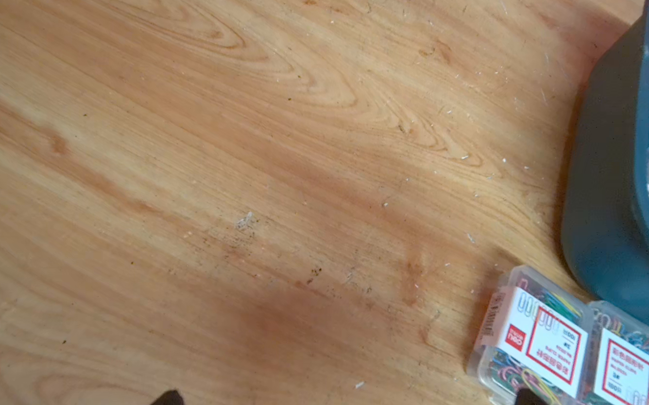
The surface at column 521, row 27 has a depth from the camera of 299 millimetres.
Comparing how far the surface at column 478, row 136 and the surface at column 85, row 374 are from the camera, the nearer is the surface at column 85, row 374.
In this image, the depth of the surface at column 214, row 266 is roughly 178 millimetres.
Between the surface at column 405, row 14 and the surface at column 309, row 201, the lens is nearest to the surface at column 309, row 201.
